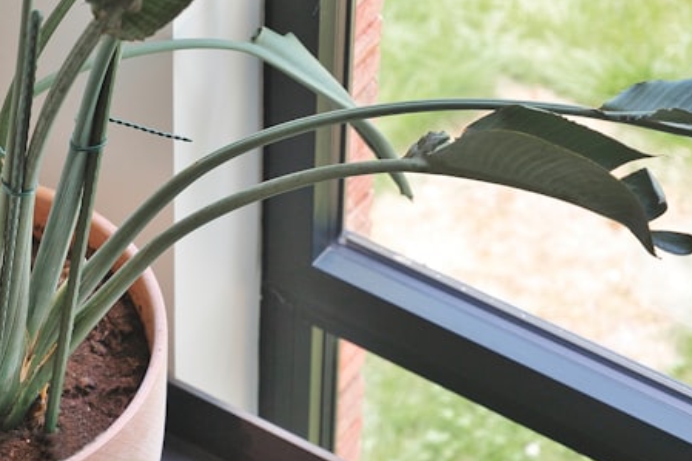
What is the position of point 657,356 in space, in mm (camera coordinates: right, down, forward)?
(374, 153, 1734)

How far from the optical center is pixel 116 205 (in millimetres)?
1441

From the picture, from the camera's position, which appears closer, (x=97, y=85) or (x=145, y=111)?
(x=97, y=85)

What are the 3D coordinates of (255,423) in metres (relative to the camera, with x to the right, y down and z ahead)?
(-0.09, 0.20, 1.41)

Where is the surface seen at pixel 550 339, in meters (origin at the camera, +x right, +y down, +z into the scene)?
(0.21, 0.11, 1.47)

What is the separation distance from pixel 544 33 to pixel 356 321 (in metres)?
0.50

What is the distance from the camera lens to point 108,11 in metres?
0.75

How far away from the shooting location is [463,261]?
5.86 ft

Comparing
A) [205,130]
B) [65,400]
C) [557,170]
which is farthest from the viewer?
[205,130]

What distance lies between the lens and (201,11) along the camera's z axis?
1.32 m

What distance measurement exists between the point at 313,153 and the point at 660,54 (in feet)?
1.63

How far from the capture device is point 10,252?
3.19ft

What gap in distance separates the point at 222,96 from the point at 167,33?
6.1 inches

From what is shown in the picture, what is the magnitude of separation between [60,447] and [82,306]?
0.39 ft

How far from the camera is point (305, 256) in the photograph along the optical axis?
156 cm

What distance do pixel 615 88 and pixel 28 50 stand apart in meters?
1.01

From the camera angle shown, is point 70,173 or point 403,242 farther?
point 403,242

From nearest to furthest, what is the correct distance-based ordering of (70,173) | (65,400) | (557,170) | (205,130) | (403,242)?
(557,170), (70,173), (65,400), (205,130), (403,242)

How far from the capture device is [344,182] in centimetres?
153

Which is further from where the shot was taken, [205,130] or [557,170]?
[205,130]

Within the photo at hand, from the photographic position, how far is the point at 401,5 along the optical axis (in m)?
1.77

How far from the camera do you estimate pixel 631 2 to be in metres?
1.70

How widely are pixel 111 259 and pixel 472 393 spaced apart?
55cm
